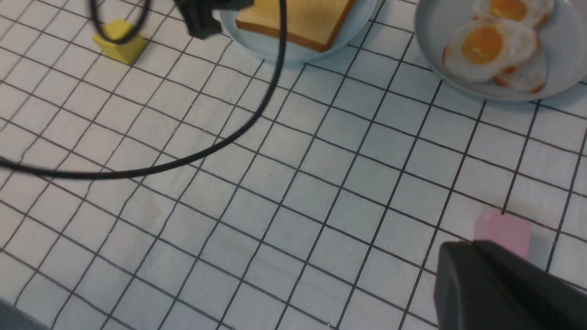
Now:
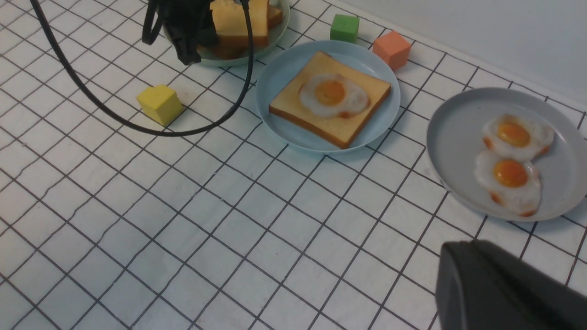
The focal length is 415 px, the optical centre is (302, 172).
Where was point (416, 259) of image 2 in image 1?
[417, 154]
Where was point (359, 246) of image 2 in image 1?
[356, 152]
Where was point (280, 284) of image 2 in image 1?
[280, 204]
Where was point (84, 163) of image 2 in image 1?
[54, 119]
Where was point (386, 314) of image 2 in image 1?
[393, 213]
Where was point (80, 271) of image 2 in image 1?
[74, 228]
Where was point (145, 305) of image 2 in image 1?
[145, 249]
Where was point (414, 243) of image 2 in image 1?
[413, 137]
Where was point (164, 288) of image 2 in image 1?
[162, 229]
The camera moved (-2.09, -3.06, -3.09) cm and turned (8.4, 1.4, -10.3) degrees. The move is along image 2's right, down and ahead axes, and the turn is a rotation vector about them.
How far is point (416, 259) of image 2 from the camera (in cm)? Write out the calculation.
Same point in image 1: (417, 154)
Lens distortion: small
With the camera's turn undone = (417, 154) rotated by (-8.4, -1.4, 10.3) degrees = (403, 235)
Shift in y = 235 - 259 = -24 px
Pixels from centre = 235 - 172 = 63 px
Depth = (focal length * move down - pixels from centre * move ahead) / shift = (415 * (-3.06) - 63 * (-3.09)) / (-24) = (-1269.9 - (-194.67)) / (-24) = -1075.23 / (-24) = 44.8 cm
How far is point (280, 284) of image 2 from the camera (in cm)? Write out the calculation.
Same point in image 1: (280, 204)
Lens distortion: small
With the camera's turn undone = (280, 204) rotated by (-8.4, -1.4, 10.3) degrees = (258, 261)
Shift in y = 261 - 284 = -23 px
Pixels from centre = 261 - 172 = 89 px
Depth = (focal length * move down - pixels from centre * move ahead) / shift = (415 * (-3.06) - 89 * (-3.09)) / (-23) = (-1269.9 - (-275.01)) / (-23) = -994.89 / (-23) = 43.3 cm
